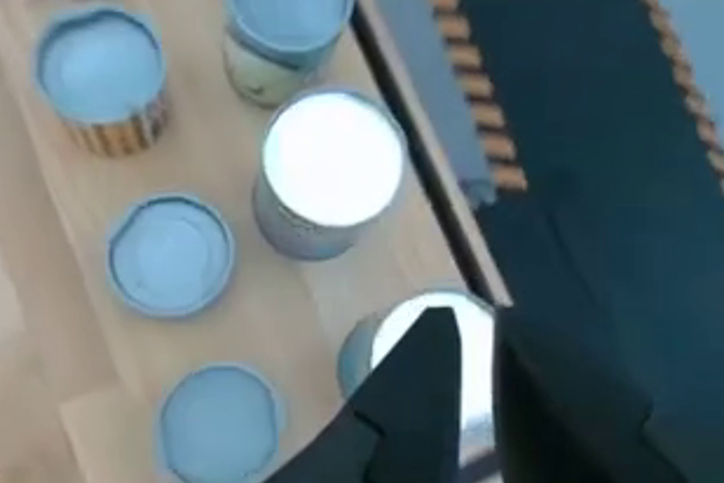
The silver lid near x=169, y=261 is roughly six centimetres across.
Along the camera's viewing axis, the shiny silver can near x=331, y=172 is thirty-five centimetres out.
From where the picture was taken, the silver lid near x=169, y=261 is about thirty-nine centimetres away.
